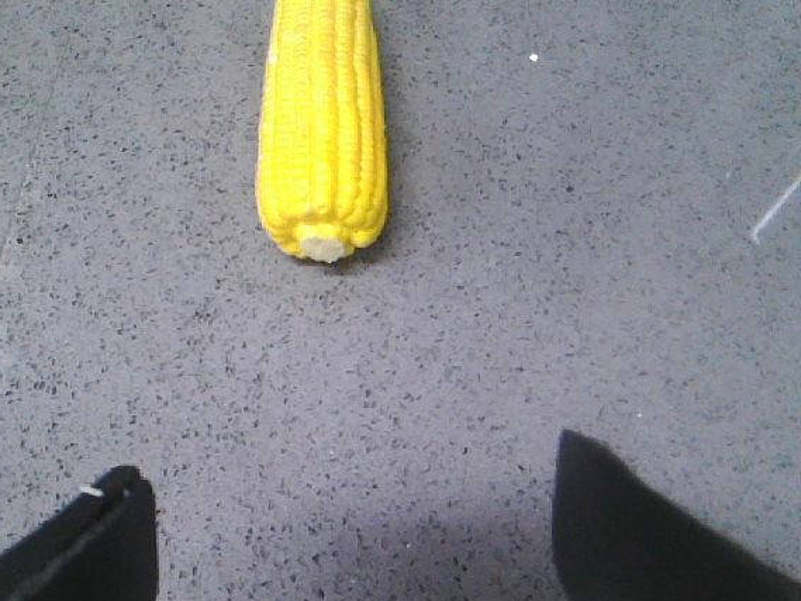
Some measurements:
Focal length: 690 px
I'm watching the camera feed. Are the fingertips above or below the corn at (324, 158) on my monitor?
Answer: In the photo, the fingertips are below the corn at (324, 158).
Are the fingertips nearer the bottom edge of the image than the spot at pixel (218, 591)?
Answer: No.
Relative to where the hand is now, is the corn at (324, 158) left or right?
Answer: Left for the corn at (324, 158).
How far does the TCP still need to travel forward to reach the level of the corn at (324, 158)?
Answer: 162 mm ahead.
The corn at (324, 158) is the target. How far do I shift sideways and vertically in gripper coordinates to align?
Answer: It's 12 mm left and 38 mm up.
